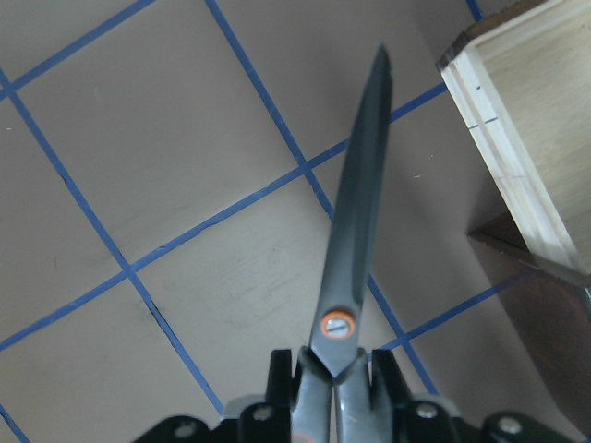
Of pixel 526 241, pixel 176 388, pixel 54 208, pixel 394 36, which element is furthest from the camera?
pixel 176 388

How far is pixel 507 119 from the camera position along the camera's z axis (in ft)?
1.037

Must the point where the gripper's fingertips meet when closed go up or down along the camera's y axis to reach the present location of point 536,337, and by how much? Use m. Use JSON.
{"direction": "down", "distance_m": 0.065}

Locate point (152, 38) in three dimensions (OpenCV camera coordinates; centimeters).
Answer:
(-16.0, -19.9, 46.5)

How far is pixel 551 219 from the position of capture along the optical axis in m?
0.319

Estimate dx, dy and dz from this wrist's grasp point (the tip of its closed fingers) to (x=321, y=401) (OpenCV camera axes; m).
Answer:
(-0.005, 0.001, -0.020)

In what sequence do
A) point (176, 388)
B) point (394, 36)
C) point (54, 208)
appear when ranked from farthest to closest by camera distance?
point (176, 388) → point (54, 208) → point (394, 36)

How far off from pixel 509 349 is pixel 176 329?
1.330ft

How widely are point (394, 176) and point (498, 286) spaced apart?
170mm

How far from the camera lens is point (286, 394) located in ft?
0.409

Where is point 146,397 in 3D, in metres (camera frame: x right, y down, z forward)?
(-0.192, 0.221, 0.534)

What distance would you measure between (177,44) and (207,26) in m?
0.038

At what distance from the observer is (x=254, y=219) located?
1.629 ft

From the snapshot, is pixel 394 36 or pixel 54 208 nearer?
pixel 394 36

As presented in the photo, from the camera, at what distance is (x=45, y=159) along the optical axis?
48.7cm

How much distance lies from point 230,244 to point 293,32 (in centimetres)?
24.6

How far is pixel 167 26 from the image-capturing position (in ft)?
1.520

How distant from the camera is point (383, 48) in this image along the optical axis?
446 millimetres

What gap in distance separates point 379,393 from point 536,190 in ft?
0.806

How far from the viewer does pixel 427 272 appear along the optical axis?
1.657 feet

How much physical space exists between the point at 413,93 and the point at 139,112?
0.305 metres

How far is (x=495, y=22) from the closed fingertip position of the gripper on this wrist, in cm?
26.7

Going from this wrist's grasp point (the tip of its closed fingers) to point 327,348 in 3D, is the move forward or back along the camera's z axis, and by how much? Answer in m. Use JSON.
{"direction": "back", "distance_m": 0.021}

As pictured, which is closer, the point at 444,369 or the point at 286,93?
the point at 286,93

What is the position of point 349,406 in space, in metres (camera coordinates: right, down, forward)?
(0.017, 0.063, 0.144)

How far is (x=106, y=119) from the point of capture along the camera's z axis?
480mm

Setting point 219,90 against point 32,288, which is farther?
point 32,288
